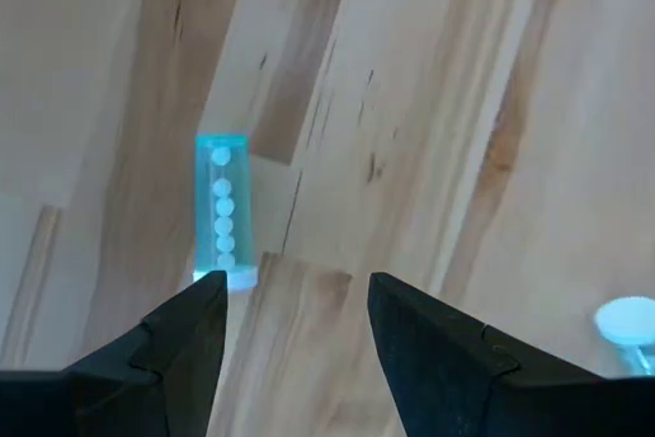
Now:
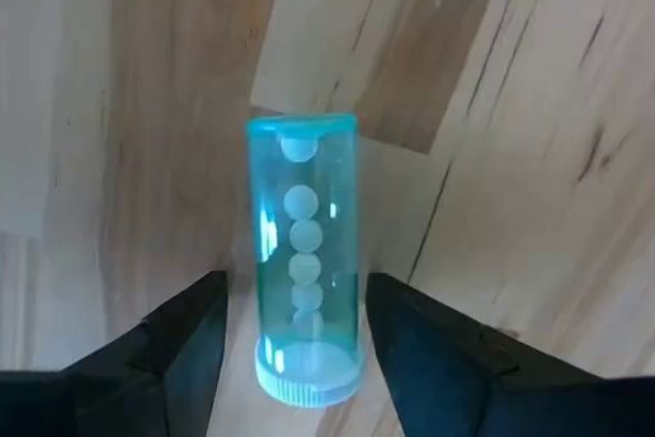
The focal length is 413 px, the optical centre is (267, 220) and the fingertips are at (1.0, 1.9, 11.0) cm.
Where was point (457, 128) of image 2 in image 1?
[303, 153]
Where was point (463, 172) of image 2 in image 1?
[308, 176]
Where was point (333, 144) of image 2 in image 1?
[237, 154]
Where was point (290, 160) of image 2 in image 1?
[215, 164]
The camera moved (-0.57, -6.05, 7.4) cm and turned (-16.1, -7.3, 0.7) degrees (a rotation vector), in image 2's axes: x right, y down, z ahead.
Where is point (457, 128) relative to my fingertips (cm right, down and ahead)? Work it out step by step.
In image 1: (303, 153)
Lens distortion: small
Corrected for the turn = (303, 153) rotated by (16.1, 7.3, -0.7) degrees = (362, 21)
Parallax in y = 21 − 128 = -107 px
Pixels from centre = 21 − 220 = -199 px
Depth = (focal length × move down − pixels from centre × move ahead) / parallax = (413 × (-6.05) − (-199) × 7.4) / (-107) = (-2498.65 − (-1472.6)) / (-107) = -1026.05 / (-107) = 9.6 cm
Right of the camera = (x − centre x) × depth / focal length = (457 − 267) × 9.6 / 413 = 4.4 cm
Down from the camera = (y − centre y) × depth / focal length = (128 − 220) × 9.6 / 413 = -2.1 cm
Offset = (right, down, depth) − fingertips = (4.4, -2.1, 9.6) − (1.0, 1.9, 11.0) = (3.4, -4.0, -1.4) cm
If I closed now, would that point be between the fingertips? no
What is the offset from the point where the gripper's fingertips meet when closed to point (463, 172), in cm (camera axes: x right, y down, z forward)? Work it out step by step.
In image 1: (308, 176)
Lens distortion: small
Corrected for the turn = (308, 176) rotated by (16.1, 7.3, -0.7) degrees = (366, 48)
Parallax in y = 48 − 172 = -124 px
Pixels from centre = 48 − 220 = -172 px
Depth = (focal length × move down − pixels from centre × move ahead) / parallax = (413 × (-6.05) − (-172) × 7.4) / (-124) = (-2498.65 − (-1272.8)) / (-124) = -1225.85 / (-124) = 9.9 cm
Right of the camera = (x − centre x) × depth / focal length = (463 − 267) × 9.9 / 413 = 4.7 cm
Down from the camera = (y − centre y) × depth / focal length = (172 − 220) × 9.9 / 413 = -1.2 cm
Offset = (right, down, depth) − fingertips = (4.7, -1.2, 9.9) − (1.0, 1.9, 11.0) = (3.7, -3.1, -1.1) cm
If I closed now, would that point be between the fingertips? no
